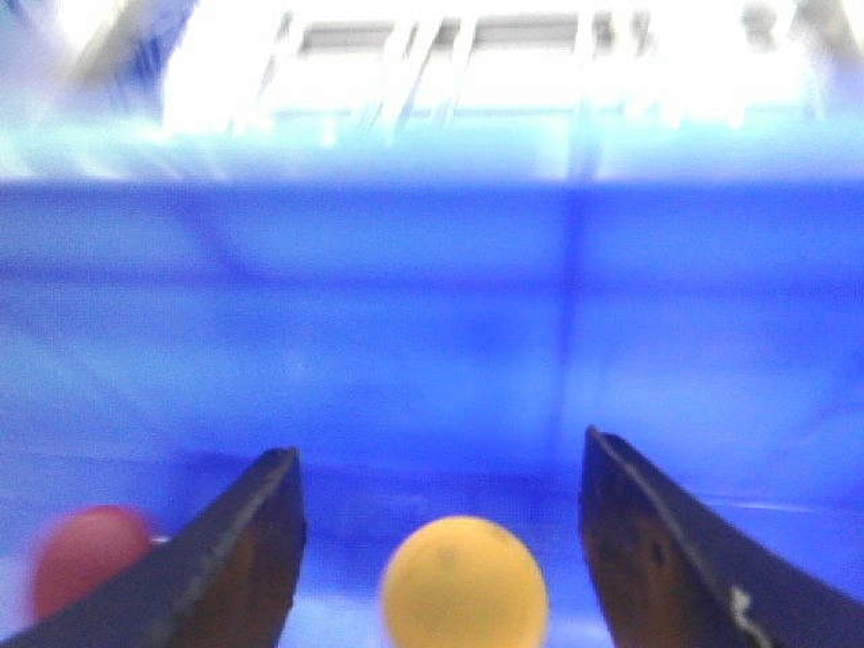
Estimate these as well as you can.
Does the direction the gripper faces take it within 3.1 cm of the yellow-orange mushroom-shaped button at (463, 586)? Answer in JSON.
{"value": false}
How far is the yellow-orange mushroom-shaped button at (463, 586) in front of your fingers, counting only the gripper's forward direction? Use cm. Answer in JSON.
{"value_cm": 3.0}
